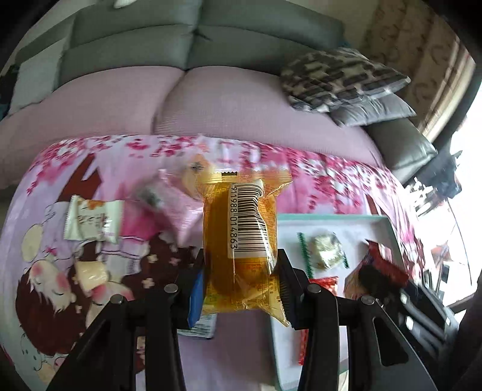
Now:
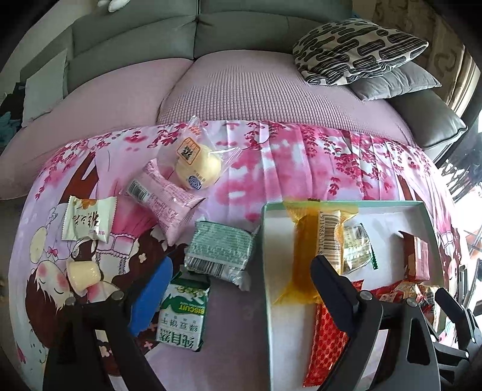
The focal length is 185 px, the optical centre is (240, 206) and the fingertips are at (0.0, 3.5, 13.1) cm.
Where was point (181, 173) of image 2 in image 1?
[189, 184]
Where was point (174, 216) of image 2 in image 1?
[187, 221]
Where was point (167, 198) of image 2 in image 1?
[181, 206]
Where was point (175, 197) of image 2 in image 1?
[189, 205]
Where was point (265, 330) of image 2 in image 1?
[268, 318]
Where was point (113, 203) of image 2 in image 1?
[121, 206]
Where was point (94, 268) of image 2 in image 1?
[103, 268]
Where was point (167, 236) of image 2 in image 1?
[178, 239]
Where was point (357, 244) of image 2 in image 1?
[332, 248]
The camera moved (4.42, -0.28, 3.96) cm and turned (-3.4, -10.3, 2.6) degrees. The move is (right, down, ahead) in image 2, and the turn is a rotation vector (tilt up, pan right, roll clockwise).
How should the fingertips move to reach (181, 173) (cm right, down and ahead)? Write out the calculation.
In image 1: (189, 184)
Lens distortion: small
With the camera's turn undone = (189, 184) rotated by (3.4, 10.3, -2.6) degrees = (222, 175)
Parallax in x = 222 - 181 = 41 px
Pixels from centre = 222 - 240 = -18 px
Depth = (focal length × move right - pixels from centre × move ahead) / parallax = (185 × 4.42 - (-18) × 3.96) / 41 = (817.7 - (-71.28)) / 41 = 888.98 / 41 = 21.7 cm
Right of the camera ≈ -7.3 cm
Down from the camera ≈ -4.1 cm
From the fingertips = (right, down, depth) - fingertips = (-7.3, -4.1, 21.7) - (0.0, 3.5, 13.1) = (-7.3, -7.6, 8.6) cm
Would closing now pinch that exact spot? no
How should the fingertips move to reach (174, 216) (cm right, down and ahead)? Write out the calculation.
In image 1: (187, 221)
Lens distortion: small
With the camera's turn undone = (187, 221) rotated by (3.4, 10.3, -2.6) degrees = (222, 211)
Parallax in x = 222 - 174 = 48 px
Pixels from centre = 222 - 240 = -18 px
Depth = (focal length × move right - pixels from centre × move ahead) / parallax = (185 × 4.42 - (-18) × 3.96) / 48 = (817.7 - (-71.28)) / 48 = 888.98 / 48 = 18.5 cm
Right of the camera ≈ -6.9 cm
Down from the camera ≈ 1.0 cm
From the fingertips = (right, down, depth) - fingertips = (-6.9, 1.0, 18.5) - (0.0, 3.5, 13.1) = (-6.9, -2.5, 5.4) cm
Would closing now pinch that exact spot? no
